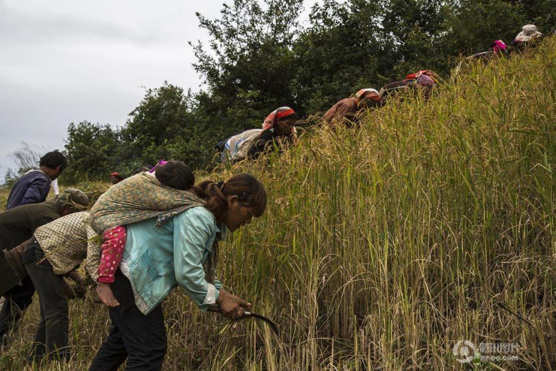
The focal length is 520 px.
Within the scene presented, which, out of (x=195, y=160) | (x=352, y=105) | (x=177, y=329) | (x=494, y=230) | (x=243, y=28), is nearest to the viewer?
(x=494, y=230)

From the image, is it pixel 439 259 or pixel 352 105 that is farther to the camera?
pixel 352 105

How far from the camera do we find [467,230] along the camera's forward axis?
10.2ft

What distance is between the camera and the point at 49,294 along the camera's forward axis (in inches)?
149

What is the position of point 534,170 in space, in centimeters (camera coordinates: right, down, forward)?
(162, -10, 328)

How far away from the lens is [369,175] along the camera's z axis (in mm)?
3541

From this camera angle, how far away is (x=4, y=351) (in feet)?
13.7

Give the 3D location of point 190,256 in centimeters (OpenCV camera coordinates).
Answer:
(-43, 35, 256)

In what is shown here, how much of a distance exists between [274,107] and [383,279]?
35.6ft

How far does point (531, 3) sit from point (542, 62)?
883 centimetres

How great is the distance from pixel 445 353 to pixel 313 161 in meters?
1.57

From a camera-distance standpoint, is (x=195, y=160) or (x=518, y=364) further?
(x=195, y=160)

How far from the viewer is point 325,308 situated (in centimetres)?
329

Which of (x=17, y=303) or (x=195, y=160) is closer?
(x=17, y=303)

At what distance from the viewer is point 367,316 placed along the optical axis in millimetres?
2937

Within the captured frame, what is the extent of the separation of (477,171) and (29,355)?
3.45m

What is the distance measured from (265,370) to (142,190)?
133 cm

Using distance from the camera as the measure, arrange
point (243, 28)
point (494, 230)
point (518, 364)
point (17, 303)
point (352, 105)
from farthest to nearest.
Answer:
point (243, 28)
point (352, 105)
point (17, 303)
point (494, 230)
point (518, 364)

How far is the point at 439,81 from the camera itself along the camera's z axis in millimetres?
7441

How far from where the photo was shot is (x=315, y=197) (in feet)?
11.1

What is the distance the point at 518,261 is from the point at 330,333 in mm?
1173

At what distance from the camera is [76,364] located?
3.59 m

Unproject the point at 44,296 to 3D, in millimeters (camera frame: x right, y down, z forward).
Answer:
(-1683, 800, 3787)
